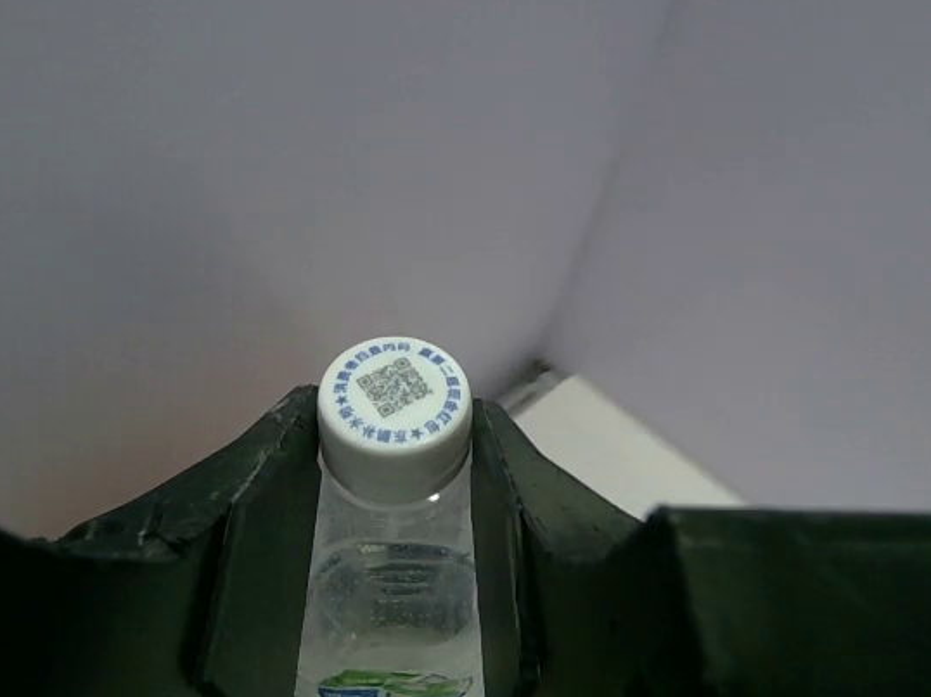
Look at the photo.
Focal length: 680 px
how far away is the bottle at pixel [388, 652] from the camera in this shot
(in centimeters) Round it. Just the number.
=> 15
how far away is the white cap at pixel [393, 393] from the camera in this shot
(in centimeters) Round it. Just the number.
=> 12
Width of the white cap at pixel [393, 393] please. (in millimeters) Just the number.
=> 27
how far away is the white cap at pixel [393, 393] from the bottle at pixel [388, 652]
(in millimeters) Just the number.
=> 69
